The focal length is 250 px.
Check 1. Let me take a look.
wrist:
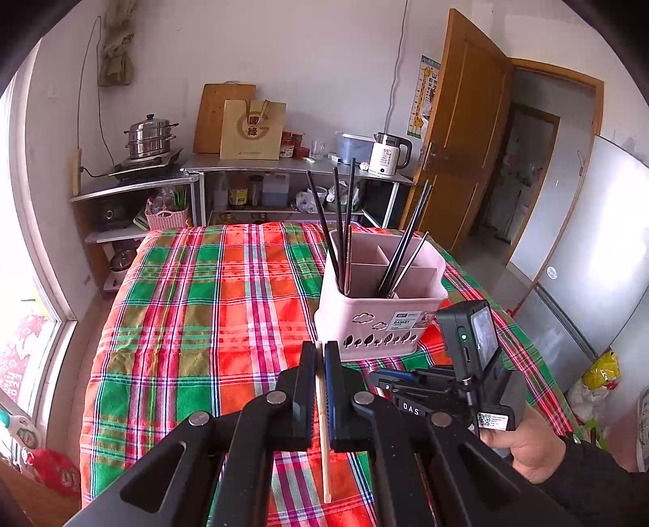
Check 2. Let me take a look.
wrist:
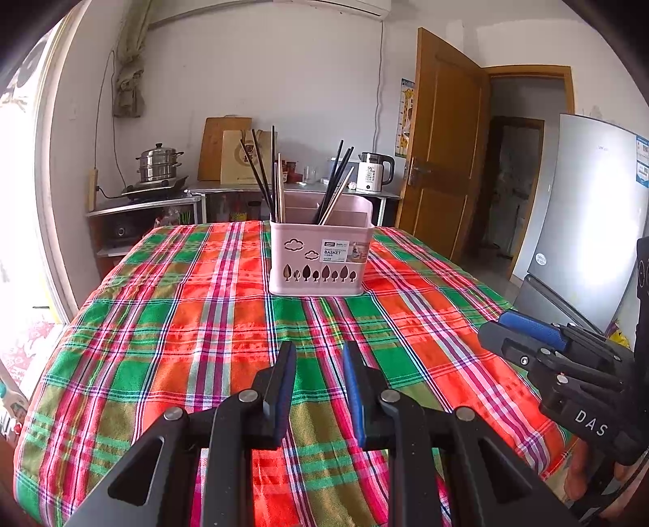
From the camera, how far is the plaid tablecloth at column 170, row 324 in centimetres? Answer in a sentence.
The range from the camera to the plaid tablecloth at column 170, row 324 is 27 cm.

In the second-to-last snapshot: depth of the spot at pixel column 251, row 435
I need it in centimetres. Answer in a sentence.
The spot at pixel column 251, row 435 has a depth from the camera of 6 cm.

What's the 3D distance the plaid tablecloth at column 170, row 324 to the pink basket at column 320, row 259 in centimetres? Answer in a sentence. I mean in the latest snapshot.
The straight-line distance between the plaid tablecloth at column 170, row 324 and the pink basket at column 320, row 259 is 22 cm.

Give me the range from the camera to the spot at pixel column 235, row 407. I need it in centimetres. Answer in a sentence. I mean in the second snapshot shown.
Relative to the camera, the spot at pixel column 235, row 407 sits at a depth of 7 cm.

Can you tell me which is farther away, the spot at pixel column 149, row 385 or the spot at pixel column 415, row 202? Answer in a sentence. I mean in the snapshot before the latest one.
From the camera's viewpoint, the farther of the spot at pixel column 149, row 385 and the spot at pixel column 415, row 202 is the spot at pixel column 415, row 202.

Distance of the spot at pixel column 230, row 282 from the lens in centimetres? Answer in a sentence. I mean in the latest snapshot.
Along the camera's viewing axis, the spot at pixel column 230, row 282 is 38 cm out.

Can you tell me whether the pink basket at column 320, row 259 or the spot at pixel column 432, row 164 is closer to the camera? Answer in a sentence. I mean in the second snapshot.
Of the pink basket at column 320, row 259 and the spot at pixel column 432, row 164, the shallower in depth is the pink basket at column 320, row 259.

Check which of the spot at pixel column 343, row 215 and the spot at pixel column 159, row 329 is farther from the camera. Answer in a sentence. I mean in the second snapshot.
Of the spot at pixel column 343, row 215 and the spot at pixel column 159, row 329, the one sitting further away is the spot at pixel column 343, row 215.

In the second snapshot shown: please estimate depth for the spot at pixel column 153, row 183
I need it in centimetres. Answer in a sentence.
The distance between the lens and the spot at pixel column 153, row 183 is 102 cm.

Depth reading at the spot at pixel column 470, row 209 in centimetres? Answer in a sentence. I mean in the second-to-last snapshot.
Relative to the camera, the spot at pixel column 470, row 209 sits at a depth of 164 cm.

